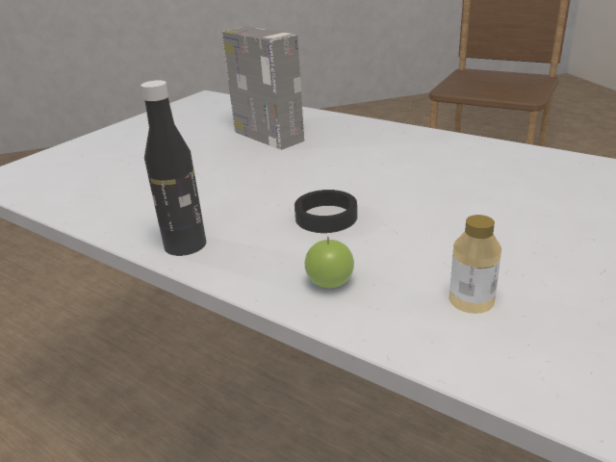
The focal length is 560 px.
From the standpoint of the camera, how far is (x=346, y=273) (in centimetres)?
67.0

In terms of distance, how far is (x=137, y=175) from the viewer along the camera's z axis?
3.374 ft

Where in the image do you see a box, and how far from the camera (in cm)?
(265,85), 105.4 cm

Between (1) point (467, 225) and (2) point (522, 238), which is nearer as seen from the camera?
(1) point (467, 225)

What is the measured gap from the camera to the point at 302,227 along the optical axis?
823mm

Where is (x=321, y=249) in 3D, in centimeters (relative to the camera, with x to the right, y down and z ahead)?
(1.7, 2.2, 66.8)

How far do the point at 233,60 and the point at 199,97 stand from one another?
0.361m

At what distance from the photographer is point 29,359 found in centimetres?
168.5

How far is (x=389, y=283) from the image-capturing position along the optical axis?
0.694 m

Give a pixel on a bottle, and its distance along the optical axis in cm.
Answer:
[171,176], 72.0 cm

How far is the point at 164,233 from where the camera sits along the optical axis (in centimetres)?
76.9

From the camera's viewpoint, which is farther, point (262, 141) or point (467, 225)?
point (262, 141)

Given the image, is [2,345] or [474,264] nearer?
[474,264]

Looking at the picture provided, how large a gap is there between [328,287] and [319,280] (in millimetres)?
17

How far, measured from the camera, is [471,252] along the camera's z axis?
600mm

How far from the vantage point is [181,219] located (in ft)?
2.467

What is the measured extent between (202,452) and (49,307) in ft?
2.859

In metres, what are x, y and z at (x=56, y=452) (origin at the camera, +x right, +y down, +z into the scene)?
(-0.616, 0.543, 1.384)

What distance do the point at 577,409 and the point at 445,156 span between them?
0.596 meters
